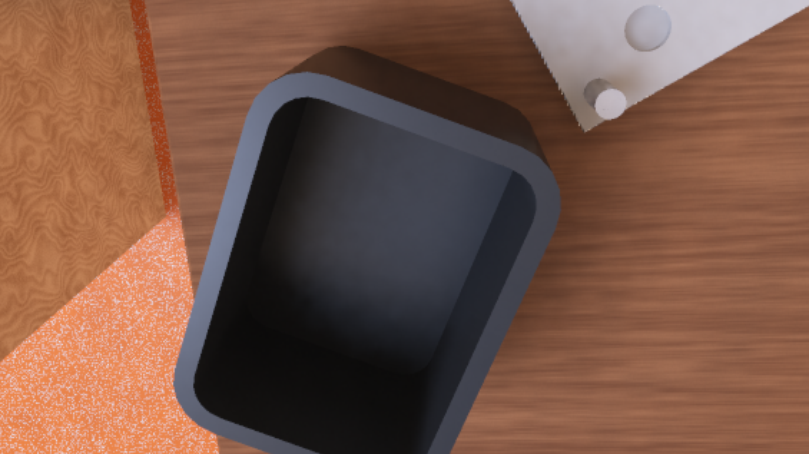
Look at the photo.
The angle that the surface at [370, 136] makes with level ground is 0°.
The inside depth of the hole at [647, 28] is 0.2 inches.
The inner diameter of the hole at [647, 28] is 0.7 inches.
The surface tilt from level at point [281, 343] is 90°.
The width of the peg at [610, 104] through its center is 0.4 inches.
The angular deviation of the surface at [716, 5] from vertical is 90°.
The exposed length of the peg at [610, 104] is 1.1 inches.
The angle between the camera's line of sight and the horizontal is 71°.
